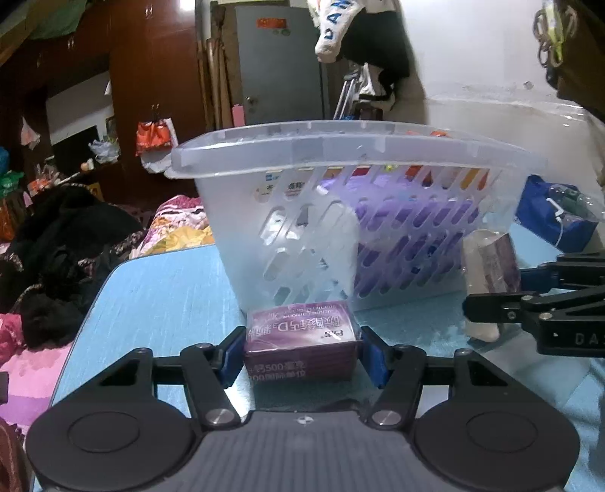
Question: Is the statement that the purple pack outsizes the white slotted basket at pixel (360, 212) in real life untrue?
Answer: yes

Question: If a short strip of tape had to go all the way around its width, which is it more likely to reach around, the white slotted basket at pixel (360, 212) or the purple pack?
Answer: the purple pack

